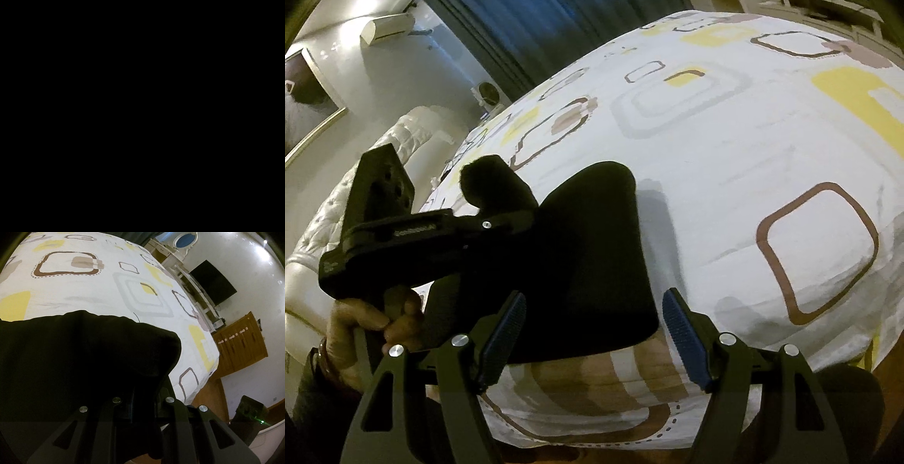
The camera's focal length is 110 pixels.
Question: Which is nearer to us in this shot, the patterned bedsheet at (99, 290) or the surface at (82, 328)?
Answer: surface at (82, 328)

Question: Ranking the surface at (177, 350) and the dark screen at (213, 284) by distance from the camera, which comes out farther?
Answer: dark screen at (213, 284)

Question: Camera distance of the surface at (192, 349) in centimeters?
Answer: 41.9

Question: Where along the depth axis is the surface at (156, 368), counting from the camera in centimeters?
Answer: 9.7

Question: What is the distance between the camera and the surface at (85, 277) in centimeters?
Answer: 23.4

